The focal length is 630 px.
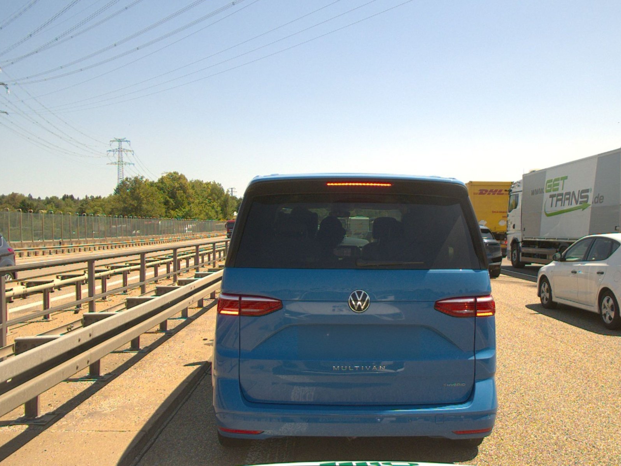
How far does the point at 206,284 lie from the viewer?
9782 millimetres

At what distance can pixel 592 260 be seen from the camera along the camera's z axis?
10.6 m

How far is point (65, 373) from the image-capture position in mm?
4382

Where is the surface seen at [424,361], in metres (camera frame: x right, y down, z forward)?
(0.69, 0.73, 3.75)

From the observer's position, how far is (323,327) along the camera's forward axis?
12.3 ft

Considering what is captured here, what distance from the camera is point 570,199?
65.6 feet

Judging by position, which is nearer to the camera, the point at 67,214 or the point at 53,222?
the point at 53,222

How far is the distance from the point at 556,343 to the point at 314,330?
5.73m

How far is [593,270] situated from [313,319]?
27.1 ft

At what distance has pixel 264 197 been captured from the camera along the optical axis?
392 cm

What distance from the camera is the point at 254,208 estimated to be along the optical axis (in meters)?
3.98

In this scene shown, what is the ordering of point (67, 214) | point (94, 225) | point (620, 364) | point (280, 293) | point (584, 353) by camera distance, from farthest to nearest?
point (94, 225) → point (67, 214) → point (584, 353) → point (620, 364) → point (280, 293)

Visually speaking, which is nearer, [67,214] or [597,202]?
[597,202]

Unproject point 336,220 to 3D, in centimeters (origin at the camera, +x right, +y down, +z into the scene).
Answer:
(18, -8, 437)

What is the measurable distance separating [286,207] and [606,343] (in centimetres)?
642

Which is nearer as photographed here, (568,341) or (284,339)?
(284,339)

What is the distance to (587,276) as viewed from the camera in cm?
1064

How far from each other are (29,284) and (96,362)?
18.9 feet

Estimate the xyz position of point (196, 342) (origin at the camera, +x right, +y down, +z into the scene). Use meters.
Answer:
(-1.43, 1.32, 8.00)

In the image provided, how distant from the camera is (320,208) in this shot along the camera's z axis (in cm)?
391

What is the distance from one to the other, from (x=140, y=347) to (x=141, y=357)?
12.9 inches

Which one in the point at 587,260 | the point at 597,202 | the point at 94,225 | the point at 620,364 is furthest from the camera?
the point at 94,225

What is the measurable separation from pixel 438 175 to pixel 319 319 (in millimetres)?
1323
